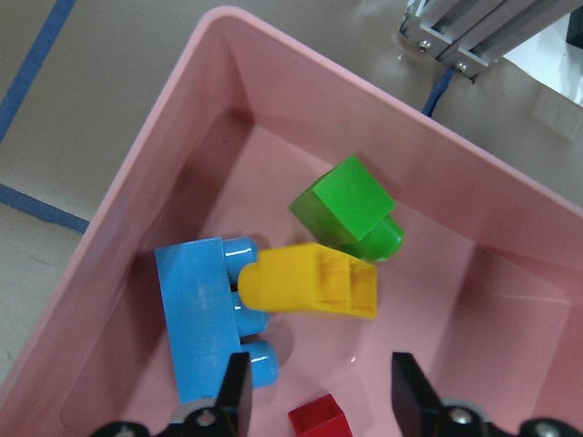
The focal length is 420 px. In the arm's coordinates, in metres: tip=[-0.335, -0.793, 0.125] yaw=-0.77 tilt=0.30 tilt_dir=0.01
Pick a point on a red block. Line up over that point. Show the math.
Red block: at (319, 420)
Going straight down, the gripper lands at: (275, 325)
Error right in the picture: about 0.023 m
Error up in the picture: about -0.053 m
Picture right, in the arm's axes = (cos(yaw), sin(yaw)) = (cos(-0.77), sin(-0.77)) = (0.718, -0.696)
Picture up, in the arm's axes = (-sin(yaw), cos(yaw)) = (0.696, 0.718)
Move = error right * picture right + error up * picture up = 0.023 * (0.718, -0.696) + (-0.053) * (0.696, 0.718) = (-0.020, -0.054) m
New position = tip + move = (-0.335, -0.793) + (-0.020, -0.054) = (-0.355, -0.847) m
Length of the move = sqrt((-0.020)^2 + (-0.054)^2) = 0.058 m
Lined up already (within 0.02 m)? 0.058 >= 0.02, so no
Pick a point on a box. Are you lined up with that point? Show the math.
Box: at (119, 228)
Going straight down, the gripper lands at: (275, 325)
Error right in the picture: about -0.084 m
Error up in the picture: about 0.059 m
Picture right, in the arm's axes = (cos(yaw), sin(yaw)) = (cos(-0.77), sin(-0.77)) = (0.718, -0.696)
Picture up, in the arm's axes = (-sin(yaw), cos(yaw)) = (0.696, 0.718)
Move = error right * picture right + error up * picture up = -0.084 * (0.718, -0.696) + 0.059 * (0.696, 0.718) = (-0.019, 0.101) m
New position = tip + move = (-0.335, -0.793) + (-0.019, 0.101) = (-0.354, -0.692) m
Length of the move = sqrt((-0.019)^2 + 0.101^2) = 0.103 m
Lined up (within 0.02 m)? 0.103 >= 0.02, so no
